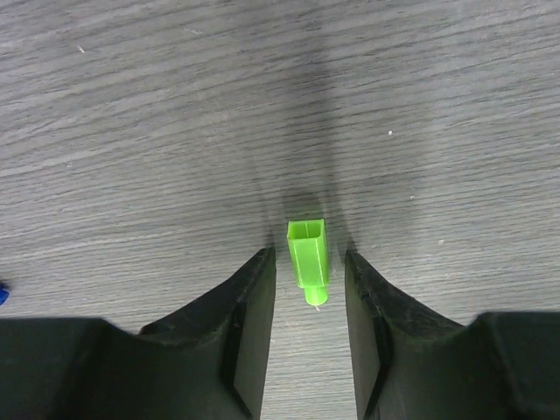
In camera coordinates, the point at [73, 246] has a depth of 6.4 inches.
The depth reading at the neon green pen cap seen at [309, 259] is 5.4 inches.
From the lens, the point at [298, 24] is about 4.1 inches away.
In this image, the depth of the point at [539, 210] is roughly 4.9 inches.
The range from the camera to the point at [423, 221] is 5.3 inches.
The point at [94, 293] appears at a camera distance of 7.0 inches.
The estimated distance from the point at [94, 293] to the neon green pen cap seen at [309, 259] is 4.2 inches.
